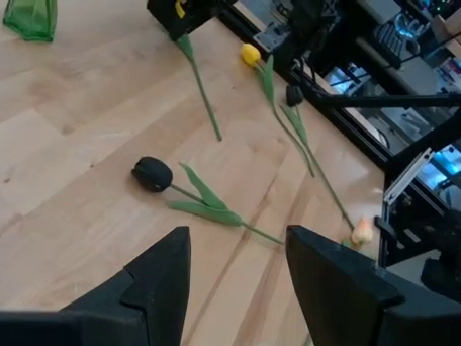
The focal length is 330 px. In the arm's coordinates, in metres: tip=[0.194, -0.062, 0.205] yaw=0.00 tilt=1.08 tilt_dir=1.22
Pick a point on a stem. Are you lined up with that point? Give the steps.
Stem: pixel (249, 227)
Where the gripper would land, going straight down: (69, 345)
Error right in the image ≈ 0.193 m
Error up in the image ≈ 0.163 m
Image right, in the arm's axes = (cos(yaw), sin(yaw)) = (cos(0.00), sin(0.00)) = (1.000, 0.000)
Image up, in the arm's axes = (-sin(yaw), cos(yaw)) = (0.000, 1.000)
Move = error right × image right + error up × image up = 0.193 × (1.000, 0.000) + 0.163 × (0.000, 1.000) = (0.193, 0.163) m
New position = tip + move = (0.194, -0.062) + (0.193, 0.163) = (0.387, 0.101) m
Distance to move = √(0.193² + 0.163²) = 0.253 m
Lined up (within 0.02 m)? 0.253 ≥ 0.02, so no
